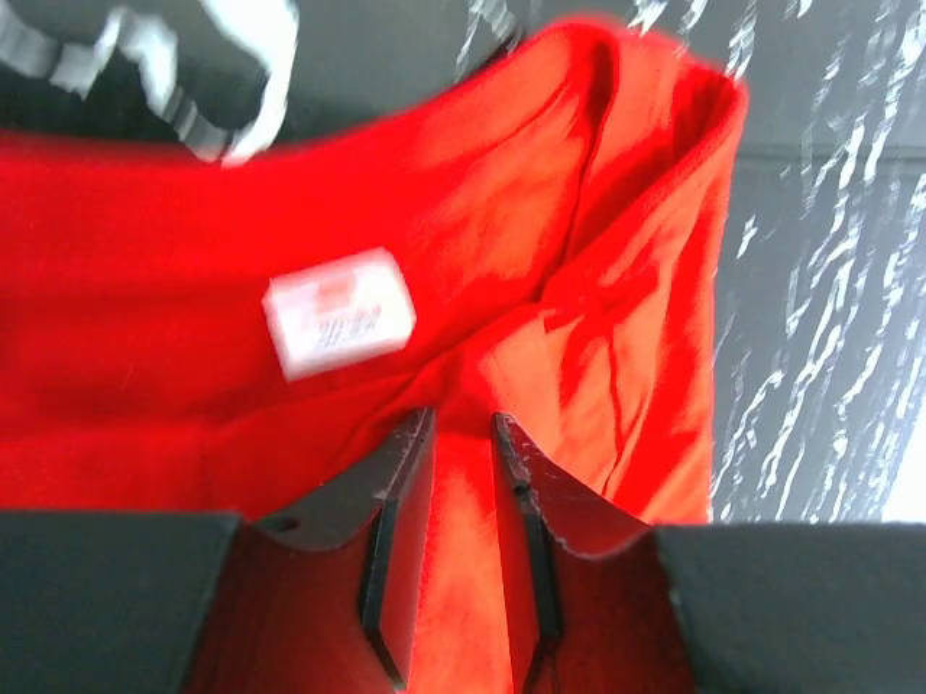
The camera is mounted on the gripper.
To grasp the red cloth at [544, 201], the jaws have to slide right.
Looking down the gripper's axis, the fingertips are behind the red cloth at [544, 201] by 53 mm.
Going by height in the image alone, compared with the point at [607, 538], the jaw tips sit higher.
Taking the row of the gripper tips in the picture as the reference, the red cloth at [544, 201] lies above it.
